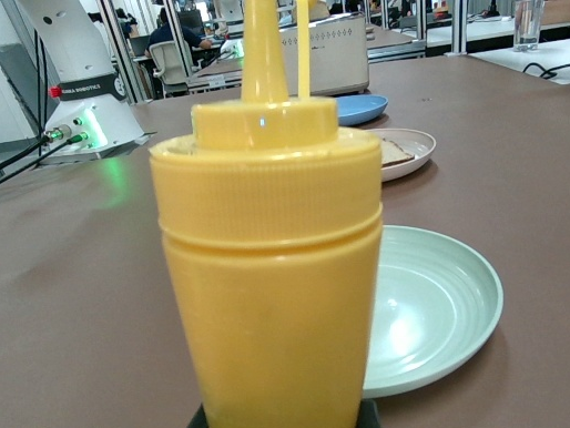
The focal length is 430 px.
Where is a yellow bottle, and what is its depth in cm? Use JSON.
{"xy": [268, 196], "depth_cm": 8.7}
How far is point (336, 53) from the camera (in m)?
1.07
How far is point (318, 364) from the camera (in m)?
0.11
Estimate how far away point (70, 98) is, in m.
0.90
